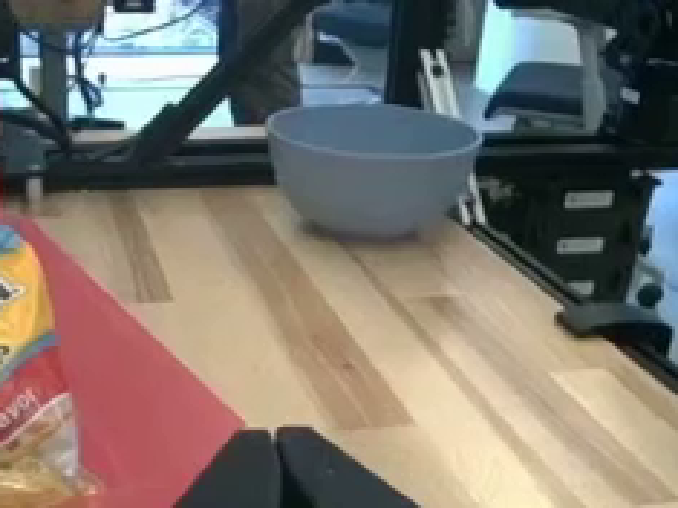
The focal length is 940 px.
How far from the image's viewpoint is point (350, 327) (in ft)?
1.766

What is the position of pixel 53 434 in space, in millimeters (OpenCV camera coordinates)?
(-86, 54, 269)

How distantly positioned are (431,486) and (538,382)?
0.120m

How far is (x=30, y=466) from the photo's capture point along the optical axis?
259 mm

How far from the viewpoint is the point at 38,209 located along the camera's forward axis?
26.83 inches

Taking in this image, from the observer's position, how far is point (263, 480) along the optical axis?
0.290 feet

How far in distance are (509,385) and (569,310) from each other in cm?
9.8

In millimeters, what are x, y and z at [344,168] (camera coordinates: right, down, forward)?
(1, -54, 617)

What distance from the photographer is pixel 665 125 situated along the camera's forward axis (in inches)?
34.83

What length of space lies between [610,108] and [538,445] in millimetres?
555

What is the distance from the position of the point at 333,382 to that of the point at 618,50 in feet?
1.764

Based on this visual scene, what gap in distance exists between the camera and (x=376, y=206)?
63.1cm

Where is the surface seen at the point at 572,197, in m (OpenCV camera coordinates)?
(0.200, -0.048, 0.864)

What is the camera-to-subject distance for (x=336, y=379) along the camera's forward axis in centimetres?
48.1

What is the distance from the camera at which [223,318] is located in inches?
21.11

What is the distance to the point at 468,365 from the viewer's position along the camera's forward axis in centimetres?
50.9
